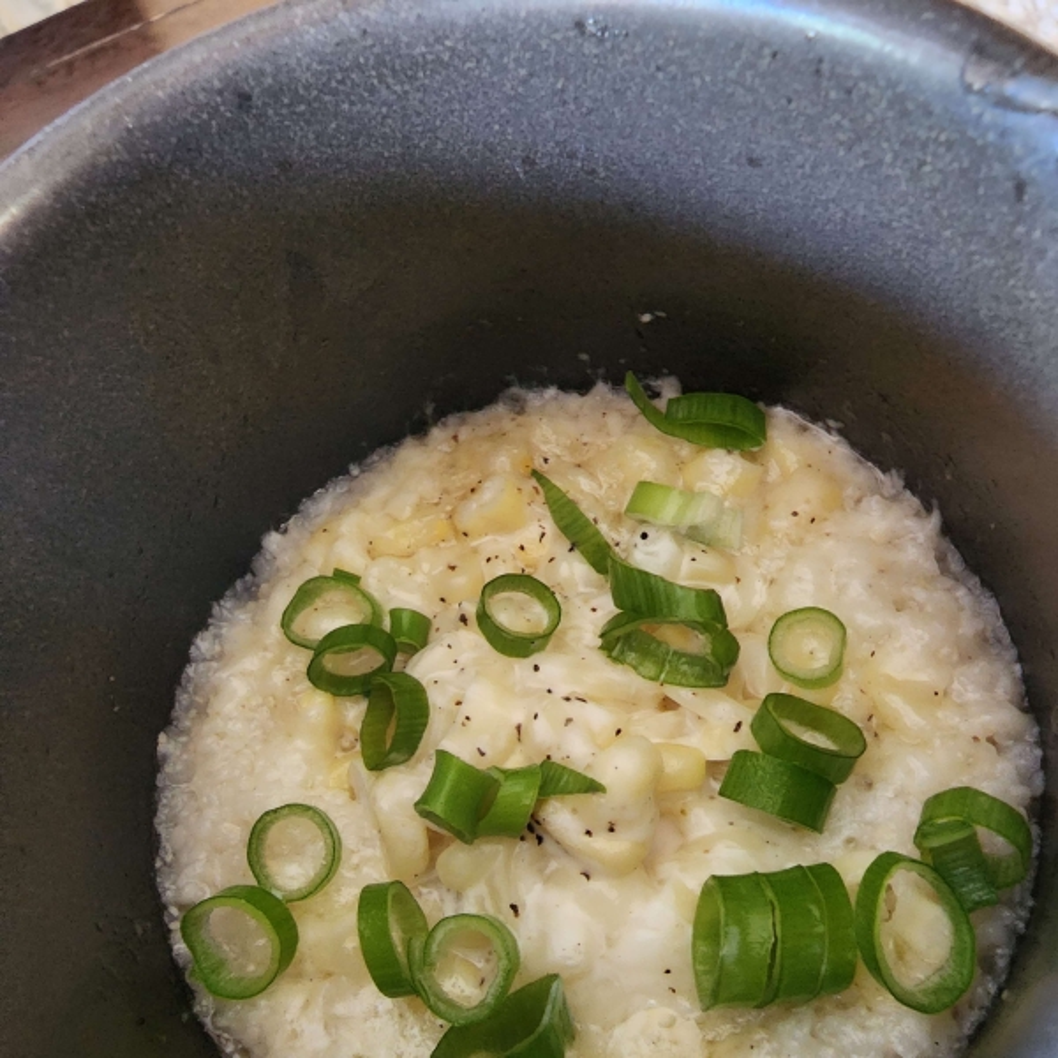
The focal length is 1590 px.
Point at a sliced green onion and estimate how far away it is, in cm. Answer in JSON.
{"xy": [875, 947], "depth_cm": 15.5}
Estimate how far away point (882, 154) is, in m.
0.16
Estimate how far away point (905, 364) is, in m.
0.18
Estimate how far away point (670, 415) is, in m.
0.20
